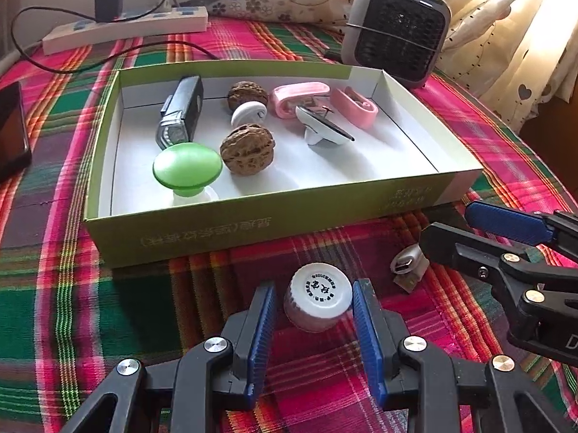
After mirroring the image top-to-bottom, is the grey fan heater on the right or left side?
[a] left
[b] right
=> b
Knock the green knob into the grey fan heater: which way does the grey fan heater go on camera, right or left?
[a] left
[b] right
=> b
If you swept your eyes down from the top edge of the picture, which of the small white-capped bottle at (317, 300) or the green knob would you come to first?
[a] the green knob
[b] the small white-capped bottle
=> a
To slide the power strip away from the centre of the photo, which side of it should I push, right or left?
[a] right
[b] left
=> a
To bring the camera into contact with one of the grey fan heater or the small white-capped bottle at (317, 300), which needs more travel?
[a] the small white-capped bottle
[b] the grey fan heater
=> b
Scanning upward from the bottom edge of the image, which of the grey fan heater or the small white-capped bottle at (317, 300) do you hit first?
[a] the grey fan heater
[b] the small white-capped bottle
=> b
